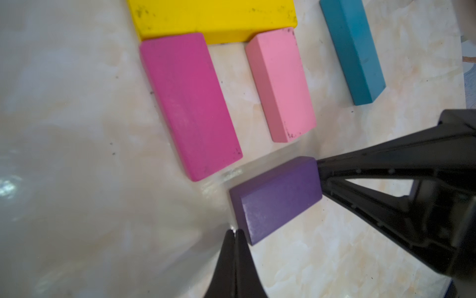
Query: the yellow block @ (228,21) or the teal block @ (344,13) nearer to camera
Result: The yellow block
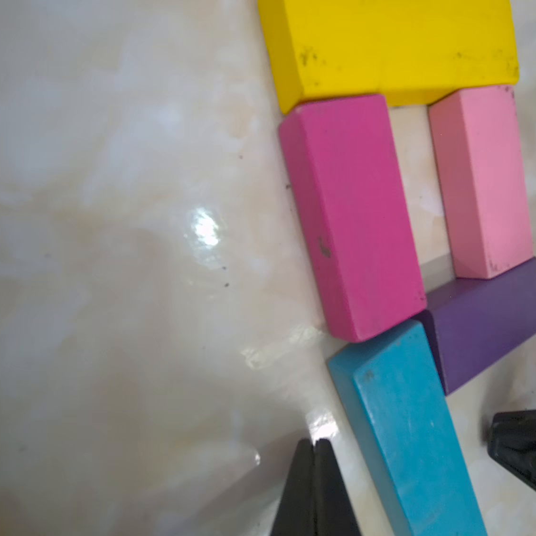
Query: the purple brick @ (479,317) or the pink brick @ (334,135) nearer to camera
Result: The pink brick
